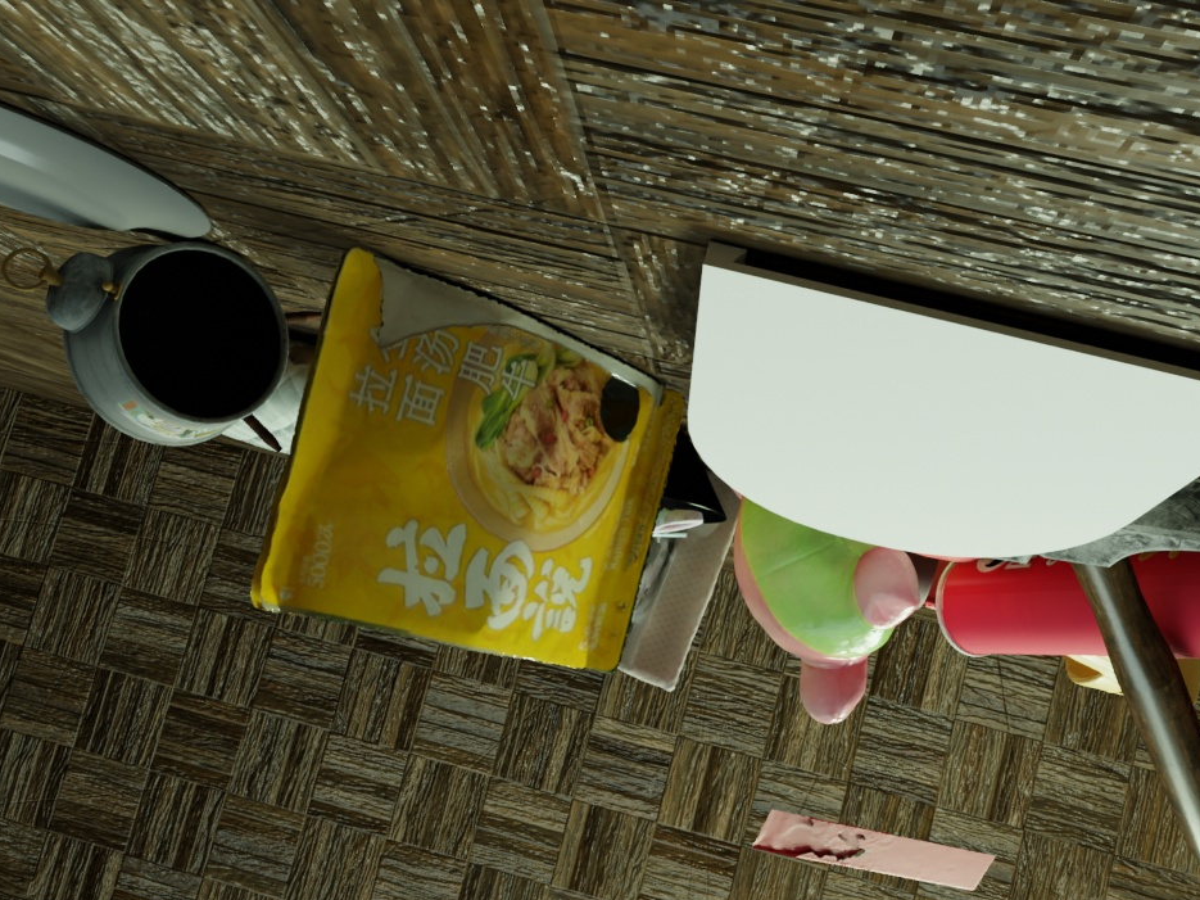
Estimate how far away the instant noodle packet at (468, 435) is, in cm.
58.1
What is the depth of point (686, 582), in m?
0.934
